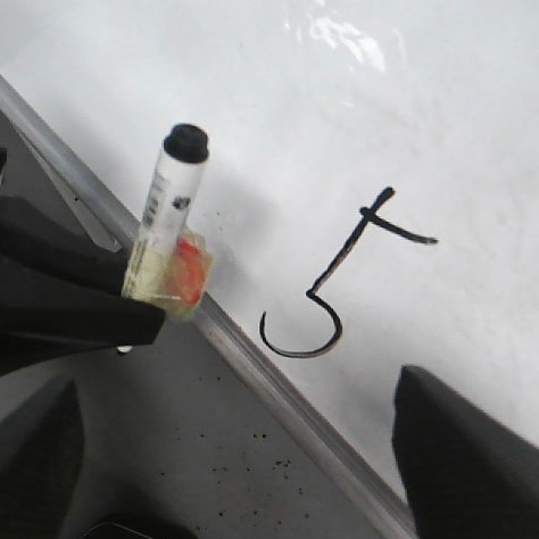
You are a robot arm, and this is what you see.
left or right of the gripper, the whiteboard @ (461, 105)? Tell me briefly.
From the hand's current position, the whiteboard @ (461, 105) is to the right.
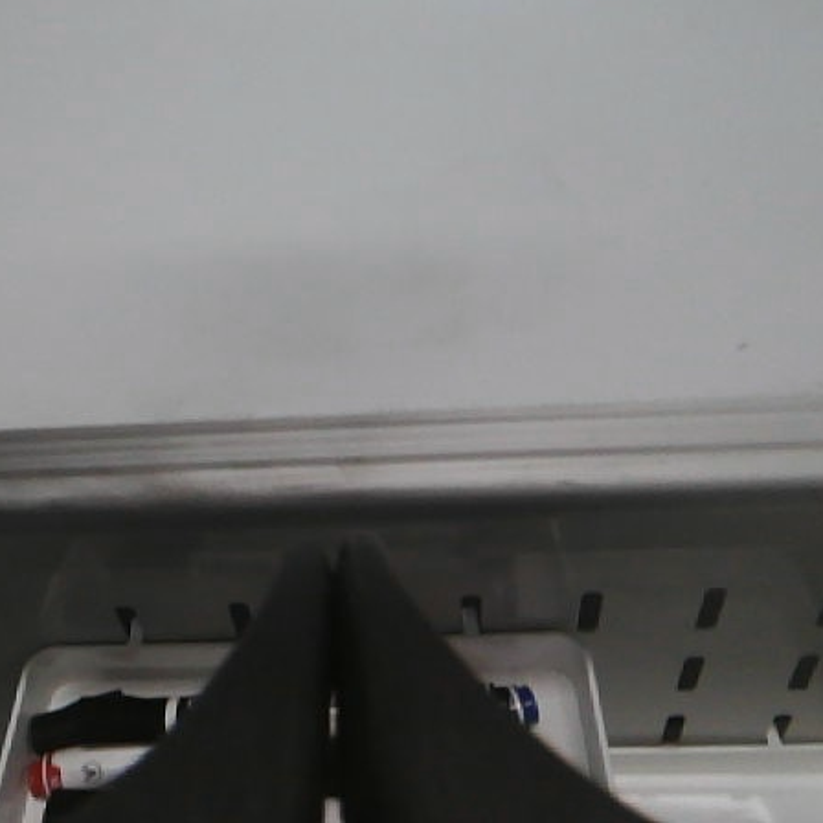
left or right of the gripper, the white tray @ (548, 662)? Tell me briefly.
From the hand's current position, the white tray @ (548, 662) is to the right.
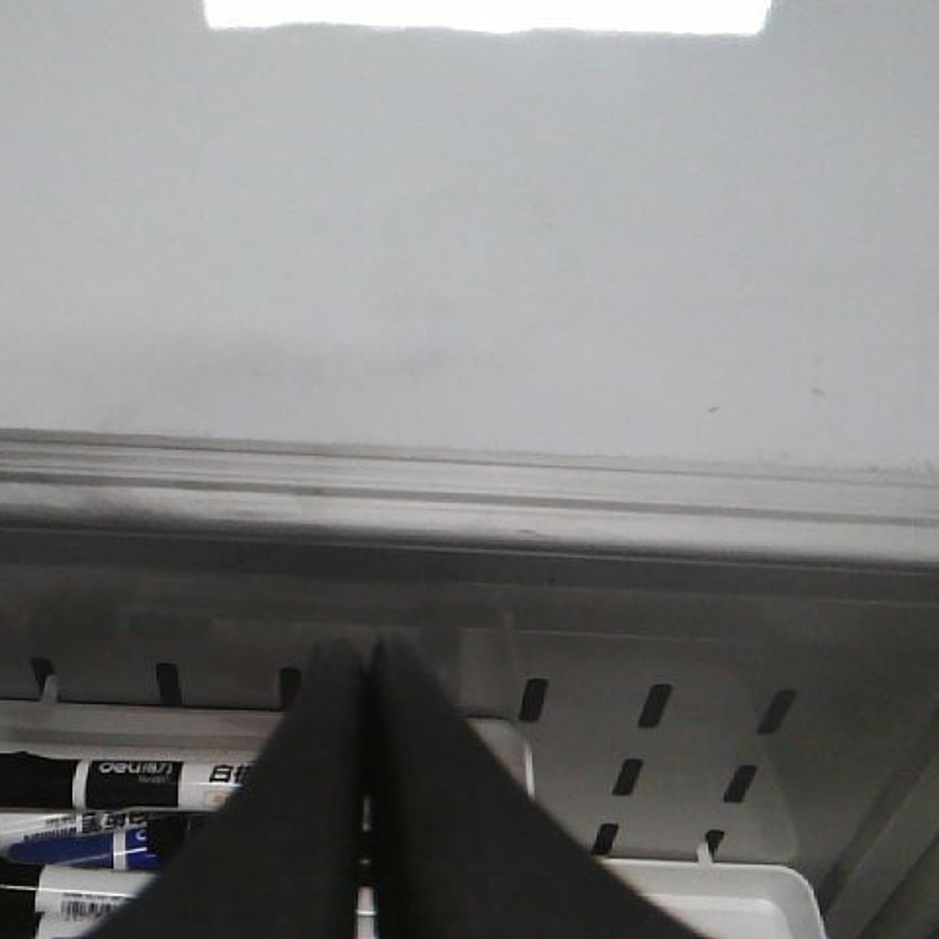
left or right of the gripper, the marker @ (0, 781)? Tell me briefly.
From the hand's current position, the marker @ (0, 781) is to the left.
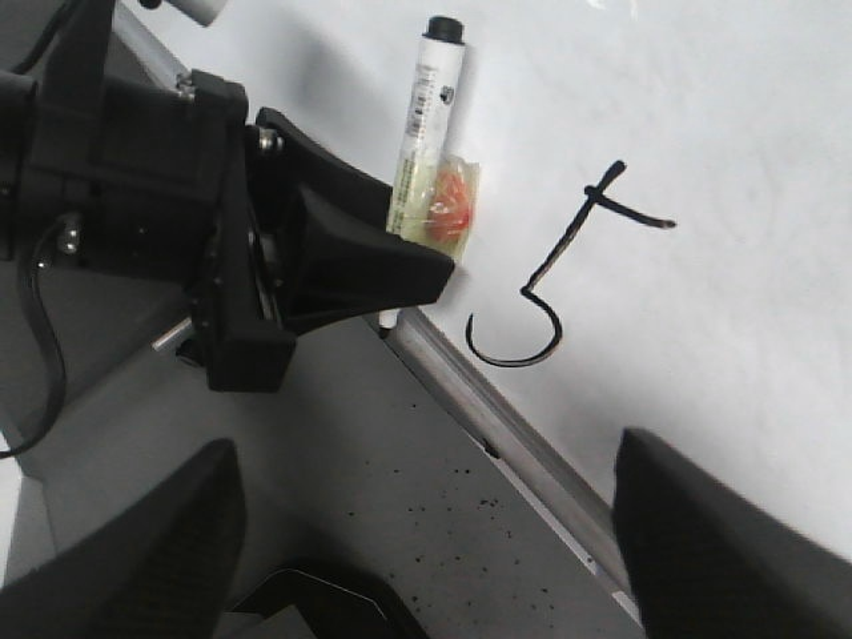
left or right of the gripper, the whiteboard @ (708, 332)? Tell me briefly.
From the hand's current position, the whiteboard @ (708, 332) is to the right.
